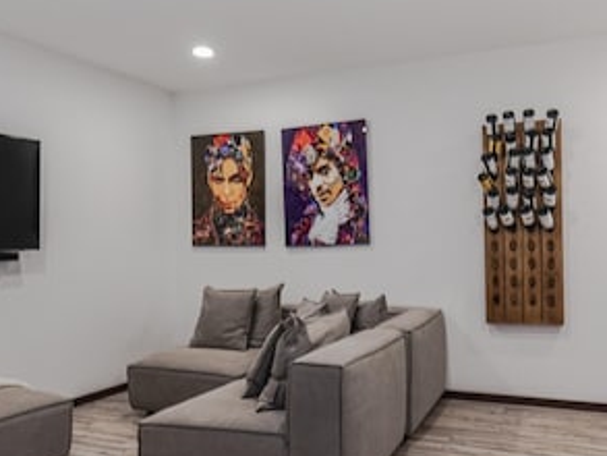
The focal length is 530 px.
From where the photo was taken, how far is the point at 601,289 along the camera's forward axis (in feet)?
10.9

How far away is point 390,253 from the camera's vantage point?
4155 millimetres

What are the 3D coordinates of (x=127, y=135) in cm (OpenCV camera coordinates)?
(-139, -75, 489)

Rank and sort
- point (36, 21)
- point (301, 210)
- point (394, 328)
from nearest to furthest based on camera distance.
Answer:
point (394, 328), point (36, 21), point (301, 210)

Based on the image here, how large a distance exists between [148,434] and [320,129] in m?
2.67

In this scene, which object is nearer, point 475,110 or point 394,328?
point 394,328

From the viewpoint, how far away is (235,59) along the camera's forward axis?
4295 millimetres

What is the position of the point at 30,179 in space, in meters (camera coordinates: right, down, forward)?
(-1.76, -0.30, 4.04)

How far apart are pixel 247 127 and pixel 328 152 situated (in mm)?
852

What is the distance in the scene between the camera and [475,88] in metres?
3.85

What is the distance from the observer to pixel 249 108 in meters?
4.87

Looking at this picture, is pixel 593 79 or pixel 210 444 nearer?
pixel 210 444

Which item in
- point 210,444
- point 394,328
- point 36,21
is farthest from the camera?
point 36,21

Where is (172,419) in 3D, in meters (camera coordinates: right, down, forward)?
(-0.58, 0.91, 2.62)

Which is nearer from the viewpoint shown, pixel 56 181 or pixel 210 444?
pixel 210 444

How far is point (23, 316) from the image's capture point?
13.3 ft

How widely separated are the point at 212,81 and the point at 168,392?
8.63 ft

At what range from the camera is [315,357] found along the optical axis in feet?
7.70

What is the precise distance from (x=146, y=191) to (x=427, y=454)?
11.0 feet

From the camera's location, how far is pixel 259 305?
425 centimetres

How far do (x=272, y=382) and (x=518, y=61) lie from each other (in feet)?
9.24

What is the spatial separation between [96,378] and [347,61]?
314 centimetres

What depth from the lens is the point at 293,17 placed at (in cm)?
347
